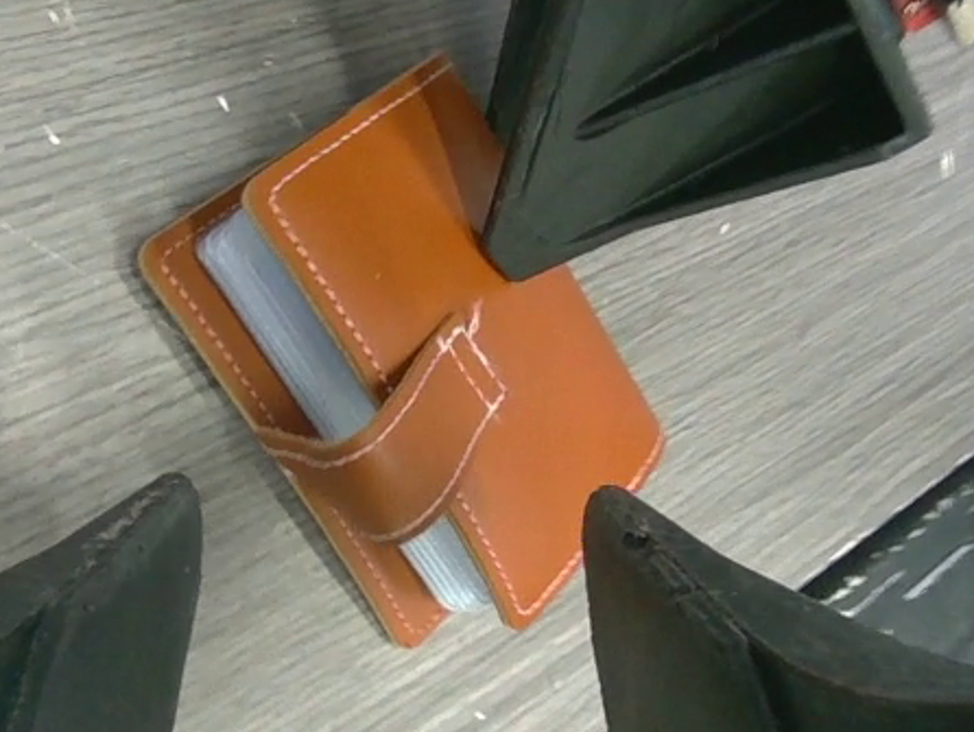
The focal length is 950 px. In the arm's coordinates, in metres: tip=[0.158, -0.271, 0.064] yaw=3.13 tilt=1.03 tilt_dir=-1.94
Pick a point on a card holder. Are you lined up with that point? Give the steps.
Card holder: at (516, 427)
Where the gripper would land if lowered straight down: (332, 498)
Error right in the image ≈ 0.041 m
Error up in the image ≈ 0.013 m
Image right, in the arm's axes = (cos(yaw), sin(yaw)) = (cos(3.13), sin(3.13)) = (-1.000, 0.012)
Image up, in the arm's axes = (-sin(yaw), cos(yaw)) = (-0.012, -1.000)
Move = error right * image right + error up * image up = 0.041 * (-1.000, 0.012) + 0.013 * (-0.012, -1.000) = (-0.041, -0.013) m
Target = tip + move = (0.158, -0.271) + (-0.041, -0.013) = (0.117, -0.284) m
Length of the move = sqrt((-0.041)^2 + (-0.013)^2) = 0.043 m
Lined up (within 0.02 m)? 0.043 >= 0.02, so no
